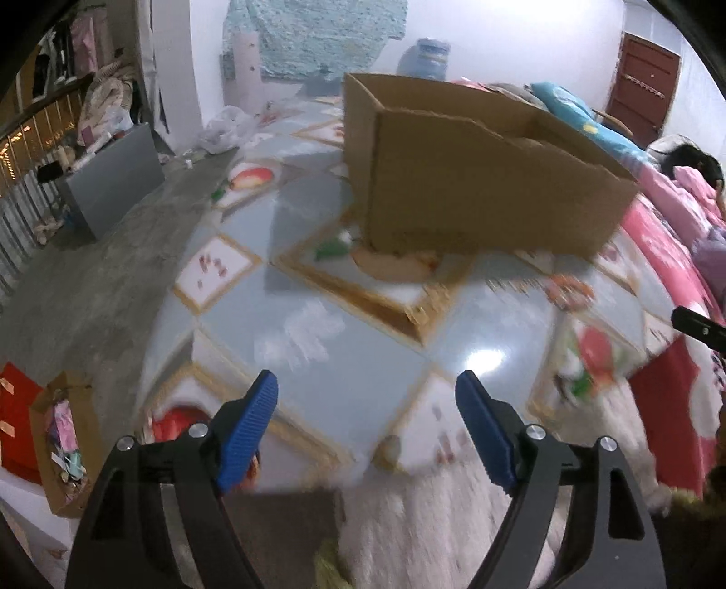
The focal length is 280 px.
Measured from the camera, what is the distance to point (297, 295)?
0.19 metres

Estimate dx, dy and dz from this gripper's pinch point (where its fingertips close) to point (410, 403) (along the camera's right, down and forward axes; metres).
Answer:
(0.028, 0.022, 0.022)

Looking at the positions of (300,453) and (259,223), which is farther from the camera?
(259,223)

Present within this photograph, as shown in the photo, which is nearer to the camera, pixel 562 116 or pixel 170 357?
pixel 170 357

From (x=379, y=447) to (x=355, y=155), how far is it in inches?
9.00

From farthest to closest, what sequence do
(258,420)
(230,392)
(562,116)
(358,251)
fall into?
(562,116)
(358,251)
(230,392)
(258,420)

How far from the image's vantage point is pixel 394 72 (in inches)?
63.16

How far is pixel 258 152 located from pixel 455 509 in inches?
17.36

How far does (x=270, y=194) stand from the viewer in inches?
10.50

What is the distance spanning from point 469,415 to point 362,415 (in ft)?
0.23

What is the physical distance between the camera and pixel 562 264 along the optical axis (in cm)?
23.5

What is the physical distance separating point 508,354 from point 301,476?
15.4 cm

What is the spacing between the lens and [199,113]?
1.24 meters

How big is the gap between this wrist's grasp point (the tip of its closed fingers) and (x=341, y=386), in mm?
30

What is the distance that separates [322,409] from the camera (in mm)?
146

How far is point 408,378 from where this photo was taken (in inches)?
6.34

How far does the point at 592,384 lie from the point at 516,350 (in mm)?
83

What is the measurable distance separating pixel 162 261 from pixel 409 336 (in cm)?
104.6

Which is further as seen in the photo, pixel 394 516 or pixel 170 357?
pixel 170 357

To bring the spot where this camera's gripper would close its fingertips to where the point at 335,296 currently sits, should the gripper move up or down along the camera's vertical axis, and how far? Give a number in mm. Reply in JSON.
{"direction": "up", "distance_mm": 41}

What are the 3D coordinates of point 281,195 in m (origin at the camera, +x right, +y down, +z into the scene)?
(-0.085, -0.113, 0.265)

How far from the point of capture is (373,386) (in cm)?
15.7

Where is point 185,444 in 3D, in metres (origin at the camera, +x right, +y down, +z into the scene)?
(-0.051, 0.040, 0.060)

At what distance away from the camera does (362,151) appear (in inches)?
7.35

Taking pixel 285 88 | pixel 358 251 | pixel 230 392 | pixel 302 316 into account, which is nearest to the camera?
pixel 230 392

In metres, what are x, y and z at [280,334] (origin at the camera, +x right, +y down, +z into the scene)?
(-0.053, 0.019, 0.172)

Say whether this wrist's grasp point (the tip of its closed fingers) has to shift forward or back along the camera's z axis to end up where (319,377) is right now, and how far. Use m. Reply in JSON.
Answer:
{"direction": "forward", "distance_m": 0.027}
